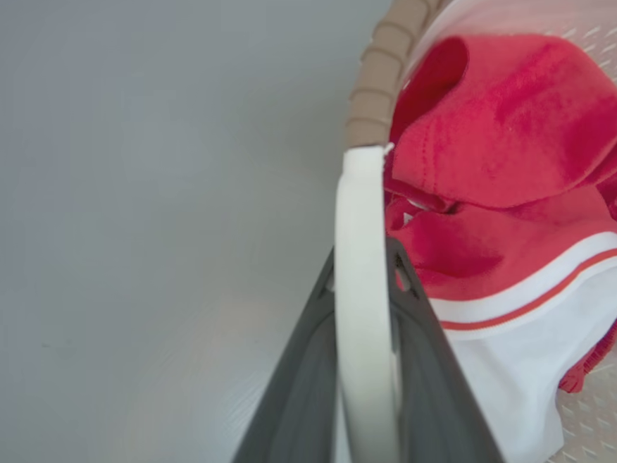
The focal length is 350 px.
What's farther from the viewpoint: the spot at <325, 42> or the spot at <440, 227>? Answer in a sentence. I think the spot at <325, 42>.
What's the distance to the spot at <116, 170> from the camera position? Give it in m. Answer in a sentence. The spot at <116, 170> sits about 0.223m away.
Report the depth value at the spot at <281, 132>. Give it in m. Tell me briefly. 0.224m, roughly.
